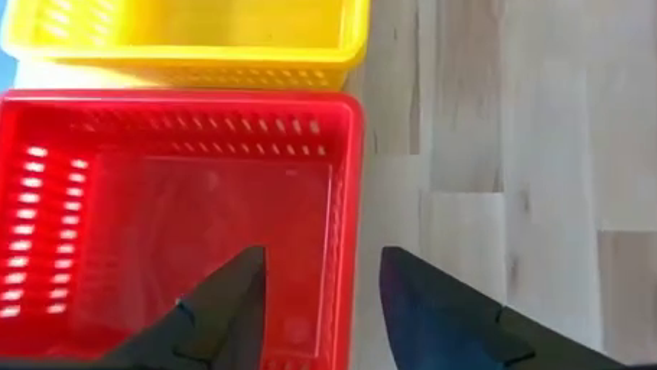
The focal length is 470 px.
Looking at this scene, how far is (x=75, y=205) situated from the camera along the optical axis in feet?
0.796

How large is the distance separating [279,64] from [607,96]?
18.9 cm

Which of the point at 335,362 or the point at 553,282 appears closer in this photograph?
the point at 335,362

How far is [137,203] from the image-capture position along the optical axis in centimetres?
25.3

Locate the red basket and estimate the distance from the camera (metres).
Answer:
(163,236), 0.250 metres

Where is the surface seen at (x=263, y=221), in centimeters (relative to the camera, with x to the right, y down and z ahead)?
(-3.5, 2.0, 24.8)

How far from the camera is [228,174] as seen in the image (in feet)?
0.833

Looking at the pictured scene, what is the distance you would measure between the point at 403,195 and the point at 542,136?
8.1 centimetres

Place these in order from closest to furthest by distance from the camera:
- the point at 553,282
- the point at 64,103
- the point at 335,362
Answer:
the point at 335,362, the point at 64,103, the point at 553,282

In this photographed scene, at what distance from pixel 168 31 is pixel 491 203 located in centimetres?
21.2

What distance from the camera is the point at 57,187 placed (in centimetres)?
22.8

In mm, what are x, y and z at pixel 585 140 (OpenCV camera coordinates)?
(137, -24, 262)

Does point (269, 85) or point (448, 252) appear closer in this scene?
point (269, 85)

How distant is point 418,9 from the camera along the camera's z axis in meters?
0.288

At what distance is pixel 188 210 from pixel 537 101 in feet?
0.664

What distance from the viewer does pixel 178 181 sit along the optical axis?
0.837 feet

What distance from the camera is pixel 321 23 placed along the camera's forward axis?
0.262m

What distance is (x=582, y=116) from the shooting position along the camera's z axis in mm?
264
